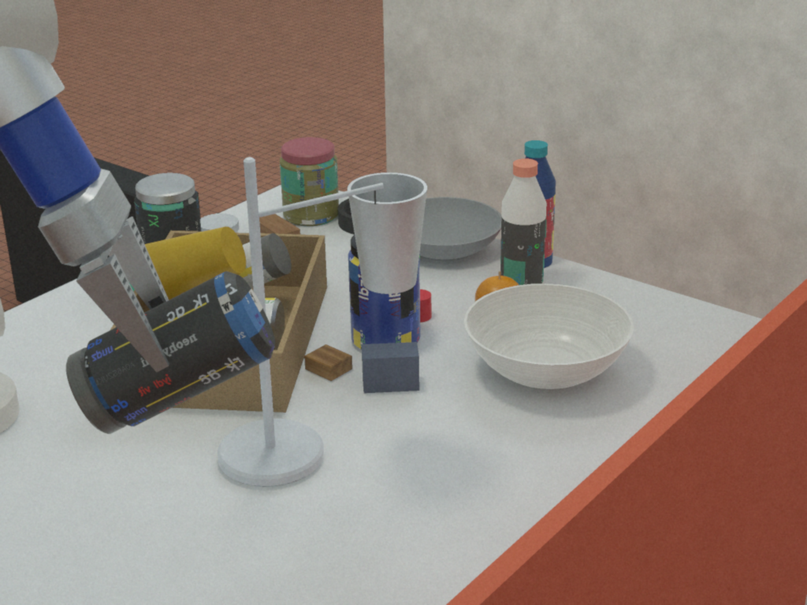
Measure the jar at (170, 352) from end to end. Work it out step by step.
Real size ~ 14.4 cm
Edges: (75, 400), (261, 307)
Apparent size = sqrt((261 - 75)**2 + (400 - 307)**2) = 208 px
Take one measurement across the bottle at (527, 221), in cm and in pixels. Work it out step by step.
Real size ~ 5.4 cm
Edges: (501, 221), (545, 222)
Apparent size = sqrt((545 - 501)**2 + (222 - 221)**2) = 44 px
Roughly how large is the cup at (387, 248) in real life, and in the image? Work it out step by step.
Real size ~ 12.1 cm
Edges: (387, 172), (387, 293)
Apparent size = 293 - 172 = 121 px
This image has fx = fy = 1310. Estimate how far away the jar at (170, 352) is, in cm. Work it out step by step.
Distance = focal length * real size / apparent size = 1310 * 14.4 / 208 = 90.7 cm
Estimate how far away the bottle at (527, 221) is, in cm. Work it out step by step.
Distance = focal length * real size / apparent size = 1310 * 5.4 / 44 = 160.8 cm
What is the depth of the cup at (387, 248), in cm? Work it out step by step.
Distance = focal length * real size / apparent size = 1310 * 12.1 / 121 = 131.0 cm
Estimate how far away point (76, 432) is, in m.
1.404
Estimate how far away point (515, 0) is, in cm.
193.7
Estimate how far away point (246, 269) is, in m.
1.580
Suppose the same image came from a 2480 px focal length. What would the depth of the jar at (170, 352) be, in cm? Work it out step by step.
Distance = focal length * real size / apparent size = 2480 * 14.4 / 208 = 171.7 cm
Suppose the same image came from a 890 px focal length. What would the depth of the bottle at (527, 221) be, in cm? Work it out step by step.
Distance = focal length * real size / apparent size = 890 * 5.4 / 44 = 109.2 cm
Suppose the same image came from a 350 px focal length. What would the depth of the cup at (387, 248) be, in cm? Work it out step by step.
Distance = focal length * real size / apparent size = 350 * 12.1 / 121 = 35.0 cm
